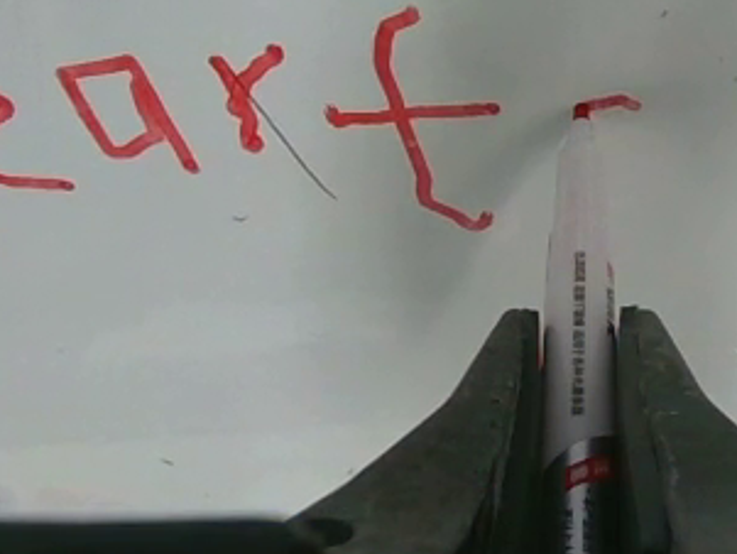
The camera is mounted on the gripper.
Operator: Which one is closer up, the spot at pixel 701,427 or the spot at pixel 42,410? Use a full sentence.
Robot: From the camera's viewpoint, the closer of the spot at pixel 701,427 and the spot at pixel 42,410 is the spot at pixel 701,427.
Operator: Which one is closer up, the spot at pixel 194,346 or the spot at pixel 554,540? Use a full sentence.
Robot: From the camera's viewpoint, the closer of the spot at pixel 194,346 and the spot at pixel 554,540 is the spot at pixel 554,540.
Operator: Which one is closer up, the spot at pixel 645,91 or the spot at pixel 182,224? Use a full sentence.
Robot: From the camera's viewpoint, the closer of the spot at pixel 645,91 and the spot at pixel 182,224 is the spot at pixel 645,91.
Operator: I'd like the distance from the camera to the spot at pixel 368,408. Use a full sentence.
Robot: The camera sees the spot at pixel 368,408 at a depth of 25.7 centimeters.
